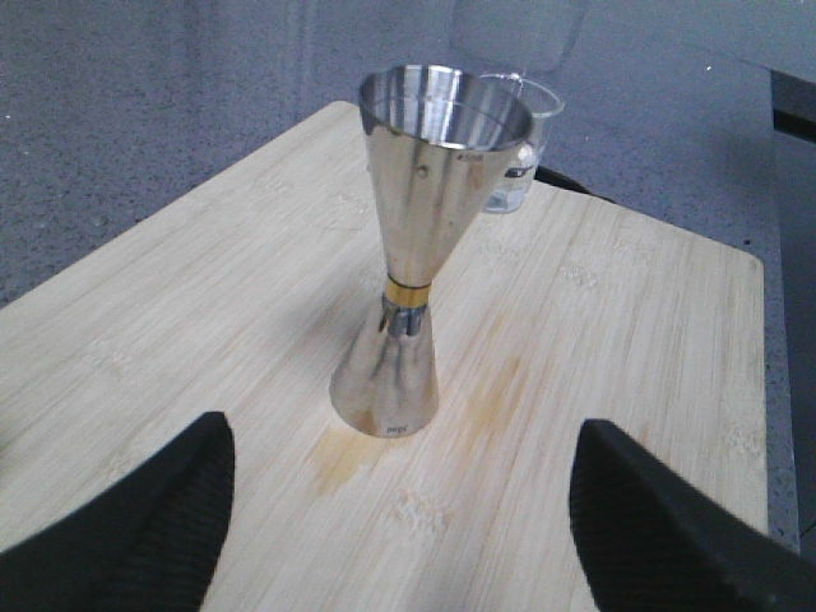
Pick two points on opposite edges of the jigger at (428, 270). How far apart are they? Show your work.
Physical span ≈ 12.2 cm
Edge pixels: (413, 430), (449, 68)
Span in pixels = √((449 − 413)² + (430 − 68)²) = 364 px
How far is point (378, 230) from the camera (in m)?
0.314
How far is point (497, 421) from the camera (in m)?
0.234
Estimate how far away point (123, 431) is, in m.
0.202
